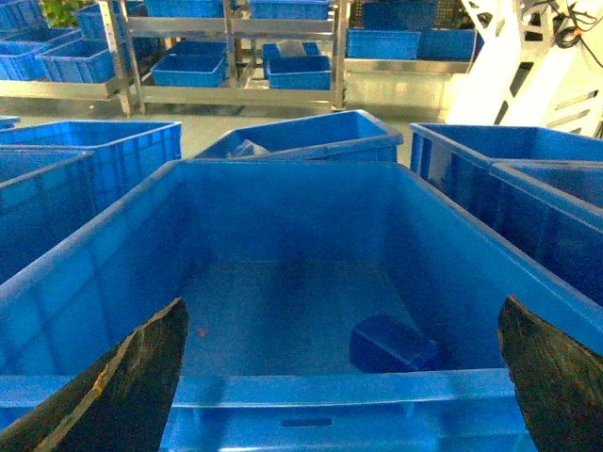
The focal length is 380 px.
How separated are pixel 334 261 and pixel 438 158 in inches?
14.38

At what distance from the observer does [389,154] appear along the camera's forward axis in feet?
1.908

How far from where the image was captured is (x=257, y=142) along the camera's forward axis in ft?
3.342

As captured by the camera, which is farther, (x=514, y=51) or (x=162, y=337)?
(x=514, y=51)

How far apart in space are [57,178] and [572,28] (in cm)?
165.5

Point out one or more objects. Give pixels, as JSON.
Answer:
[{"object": "steel rack", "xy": [236, 56]}]

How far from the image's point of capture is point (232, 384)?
0.157 meters

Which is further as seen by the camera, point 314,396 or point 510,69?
point 510,69

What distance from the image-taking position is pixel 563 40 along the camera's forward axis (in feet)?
4.444

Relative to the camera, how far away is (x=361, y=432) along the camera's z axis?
162 mm

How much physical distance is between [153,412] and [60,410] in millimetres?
22

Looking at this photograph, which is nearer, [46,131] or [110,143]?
[110,143]

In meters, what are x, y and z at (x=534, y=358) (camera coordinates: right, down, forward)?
(0.051, 0.029, 0.086)

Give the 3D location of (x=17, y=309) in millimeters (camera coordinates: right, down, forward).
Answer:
(-160, 42, 207)

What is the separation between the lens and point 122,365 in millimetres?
75

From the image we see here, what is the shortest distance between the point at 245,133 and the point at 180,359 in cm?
98.0

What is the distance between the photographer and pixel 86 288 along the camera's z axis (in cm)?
27.6

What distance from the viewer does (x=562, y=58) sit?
4.491 ft
